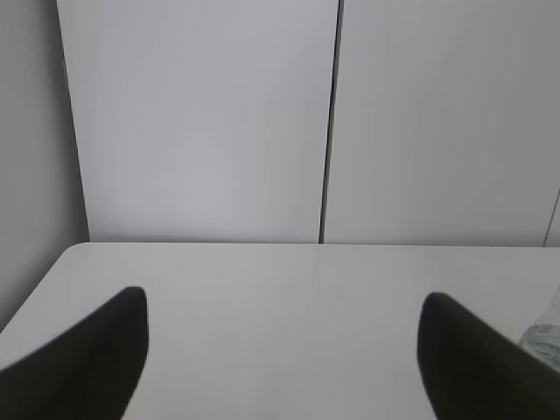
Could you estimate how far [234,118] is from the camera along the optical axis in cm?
62.4

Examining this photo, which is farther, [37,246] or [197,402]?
[37,246]

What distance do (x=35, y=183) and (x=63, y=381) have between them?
0.59 metres

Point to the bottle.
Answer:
[547,336]

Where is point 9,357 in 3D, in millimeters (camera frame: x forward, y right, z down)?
(463, -293, 171)

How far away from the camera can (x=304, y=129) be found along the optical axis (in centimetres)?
63.3

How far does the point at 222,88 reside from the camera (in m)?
0.60

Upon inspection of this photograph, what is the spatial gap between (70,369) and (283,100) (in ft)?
1.84

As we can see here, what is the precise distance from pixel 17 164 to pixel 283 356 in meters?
0.41

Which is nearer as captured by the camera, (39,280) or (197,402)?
(197,402)

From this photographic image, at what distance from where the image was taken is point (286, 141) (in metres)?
0.64

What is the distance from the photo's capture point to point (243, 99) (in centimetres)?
61.2

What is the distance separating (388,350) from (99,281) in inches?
15.39

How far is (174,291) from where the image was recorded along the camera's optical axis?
0.58 metres

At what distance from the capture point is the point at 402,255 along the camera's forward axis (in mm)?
691

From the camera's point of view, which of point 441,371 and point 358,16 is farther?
point 358,16

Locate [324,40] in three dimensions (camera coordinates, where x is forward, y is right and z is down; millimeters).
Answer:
(580, 56, -212)

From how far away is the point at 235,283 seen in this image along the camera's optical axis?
23.57 inches
